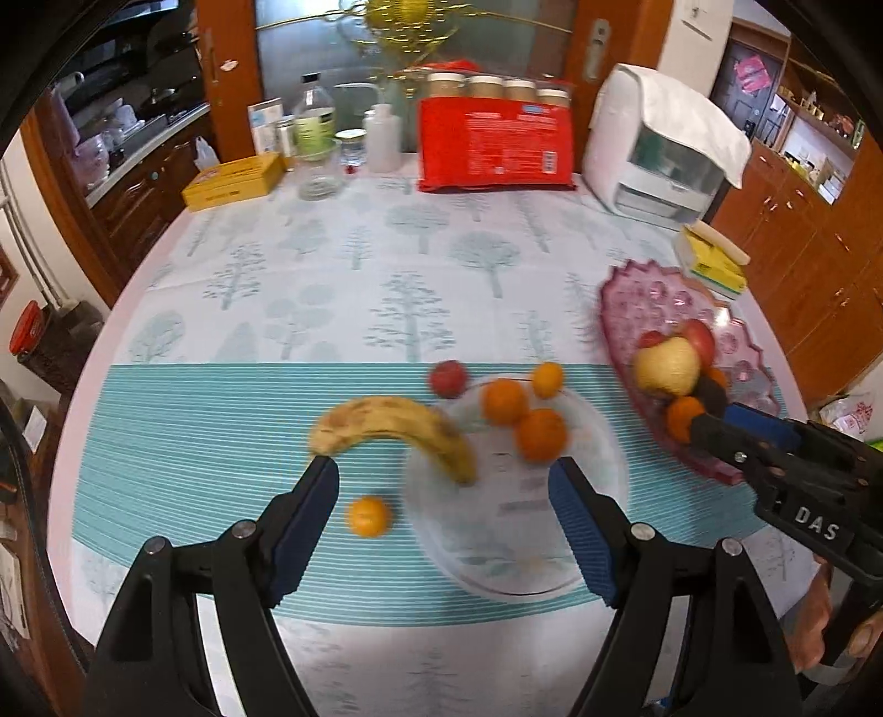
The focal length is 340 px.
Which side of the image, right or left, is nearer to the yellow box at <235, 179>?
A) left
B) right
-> A
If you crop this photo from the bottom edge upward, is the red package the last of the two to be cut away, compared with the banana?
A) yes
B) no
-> A
